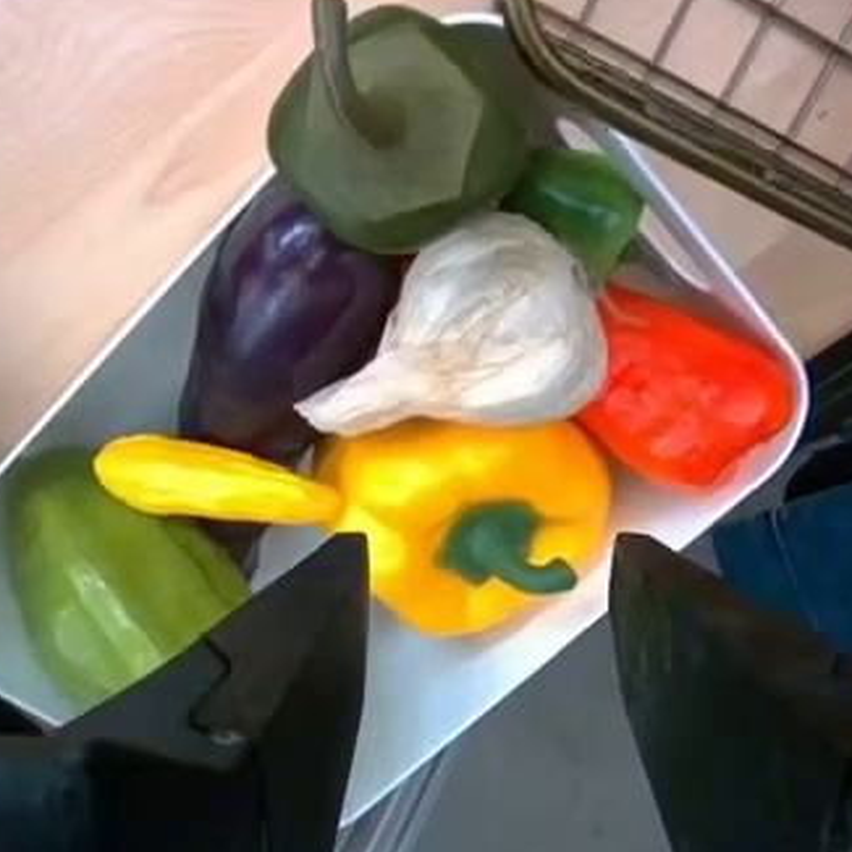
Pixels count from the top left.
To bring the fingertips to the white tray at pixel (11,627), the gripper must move 11 centimeters left, 7 centimeters down and 9 centimeters forward.
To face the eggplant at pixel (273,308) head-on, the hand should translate 4 centimeters left and 1 centimeter up.
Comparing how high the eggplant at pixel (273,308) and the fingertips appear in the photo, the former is higher.
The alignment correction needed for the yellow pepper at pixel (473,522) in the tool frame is 1 centimeter right and 4 centimeters down.
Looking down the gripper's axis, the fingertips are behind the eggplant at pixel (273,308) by 9 centimeters.
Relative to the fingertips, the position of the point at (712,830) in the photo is lower.
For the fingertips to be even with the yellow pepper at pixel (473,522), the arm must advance 9 centimeters.
